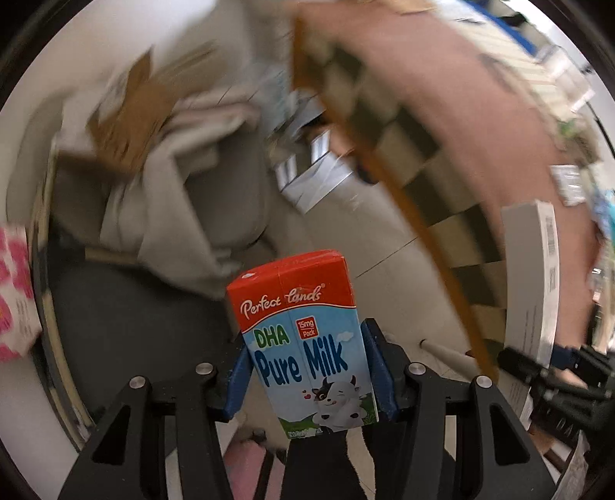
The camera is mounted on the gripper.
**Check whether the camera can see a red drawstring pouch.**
nope

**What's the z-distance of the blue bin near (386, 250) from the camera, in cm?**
not in view

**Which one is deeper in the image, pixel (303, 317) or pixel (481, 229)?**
pixel (481, 229)

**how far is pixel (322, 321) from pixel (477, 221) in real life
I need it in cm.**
22.8 centimeters

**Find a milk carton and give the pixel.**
(308, 339)

